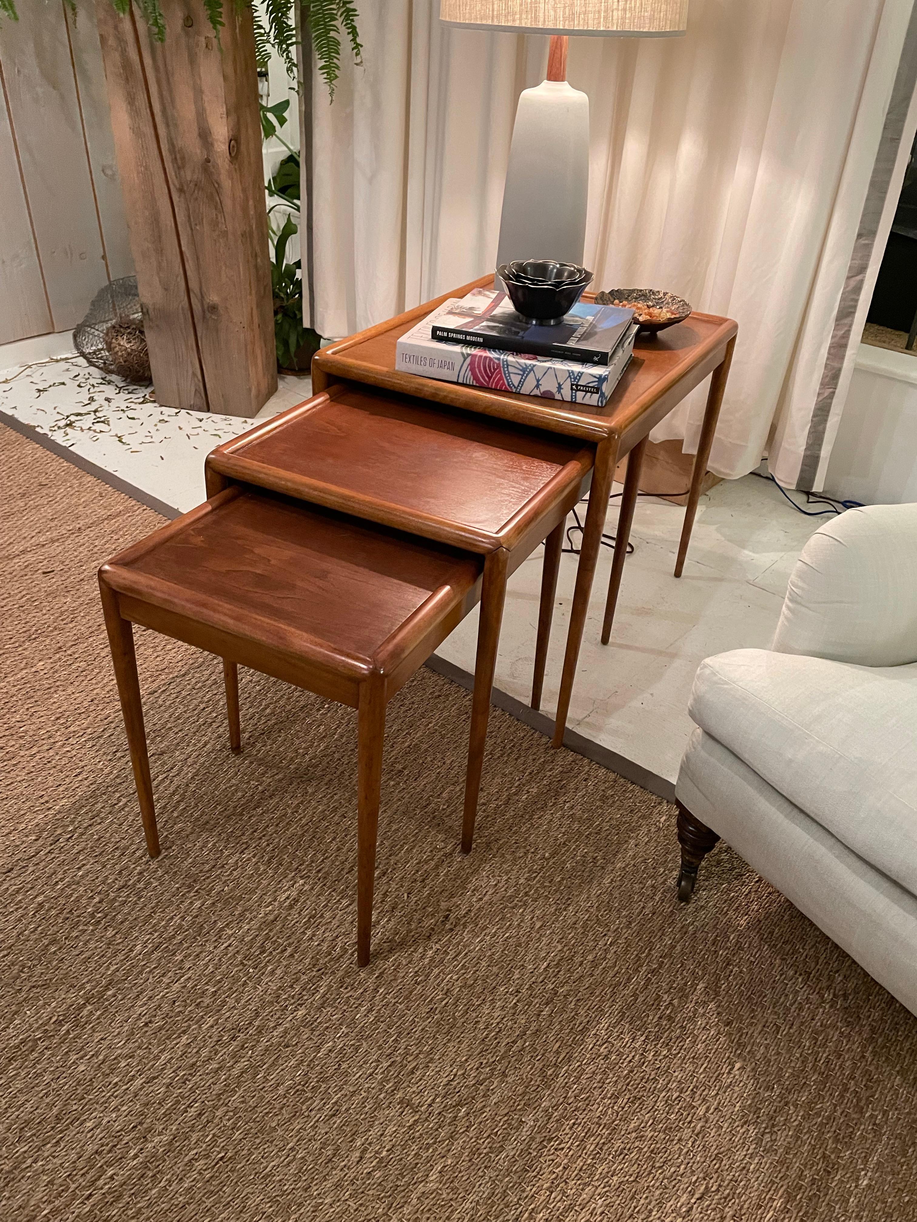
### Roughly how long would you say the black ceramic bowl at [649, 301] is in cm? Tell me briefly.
Around 15 cm, longest side.

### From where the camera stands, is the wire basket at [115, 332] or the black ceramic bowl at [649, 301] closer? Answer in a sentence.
The black ceramic bowl is closer.

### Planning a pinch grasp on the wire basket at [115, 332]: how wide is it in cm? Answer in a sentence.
That'd be about 22 cm.

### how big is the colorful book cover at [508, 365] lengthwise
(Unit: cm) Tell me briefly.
31 cm, roughly.

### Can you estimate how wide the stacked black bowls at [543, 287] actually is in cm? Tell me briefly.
Just about 11 cm.

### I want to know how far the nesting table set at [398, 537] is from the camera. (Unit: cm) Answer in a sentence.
Its depth is about 194 cm.

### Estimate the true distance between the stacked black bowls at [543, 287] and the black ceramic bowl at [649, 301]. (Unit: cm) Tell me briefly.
approx 35 cm

